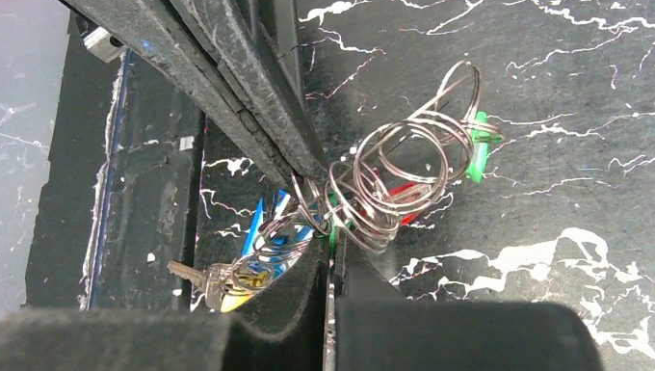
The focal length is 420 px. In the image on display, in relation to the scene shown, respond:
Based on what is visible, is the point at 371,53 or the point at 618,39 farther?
the point at 371,53

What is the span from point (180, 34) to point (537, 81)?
0.181 metres

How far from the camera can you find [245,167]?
25.3cm

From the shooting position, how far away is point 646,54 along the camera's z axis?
194mm

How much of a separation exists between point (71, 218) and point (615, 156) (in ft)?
1.058

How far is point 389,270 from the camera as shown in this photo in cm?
20.8

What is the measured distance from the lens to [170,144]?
0.280m

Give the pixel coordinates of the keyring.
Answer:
[401, 163]

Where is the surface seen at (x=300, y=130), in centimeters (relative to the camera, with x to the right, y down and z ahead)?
(-0.7, -1.4, 10.6)

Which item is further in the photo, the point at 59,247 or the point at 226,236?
the point at 59,247

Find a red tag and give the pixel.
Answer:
(399, 196)

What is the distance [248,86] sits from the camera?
100mm

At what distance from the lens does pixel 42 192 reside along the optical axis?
30.2 centimetres

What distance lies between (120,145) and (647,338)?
0.317 metres

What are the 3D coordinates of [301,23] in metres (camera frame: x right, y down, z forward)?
(-0.016, -0.103, 0.268)

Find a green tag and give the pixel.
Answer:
(476,144)

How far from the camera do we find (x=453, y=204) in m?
0.206

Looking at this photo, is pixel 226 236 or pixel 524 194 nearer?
pixel 524 194

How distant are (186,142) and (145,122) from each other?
38 mm

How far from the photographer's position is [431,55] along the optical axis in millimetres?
233
